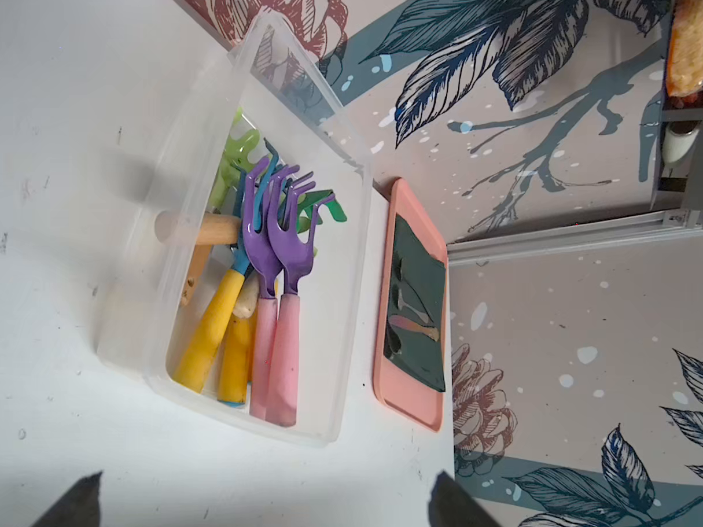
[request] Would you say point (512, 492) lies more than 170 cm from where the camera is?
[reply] No.
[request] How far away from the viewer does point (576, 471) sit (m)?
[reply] Roughly 0.844 m.
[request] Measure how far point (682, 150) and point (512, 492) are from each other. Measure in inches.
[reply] Roughly 28.2 in.
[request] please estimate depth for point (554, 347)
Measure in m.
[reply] Roughly 0.914 m.
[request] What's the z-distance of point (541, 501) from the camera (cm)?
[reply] Roughly 85.5 cm.
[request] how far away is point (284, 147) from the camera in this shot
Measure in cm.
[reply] Roughly 46.6 cm.
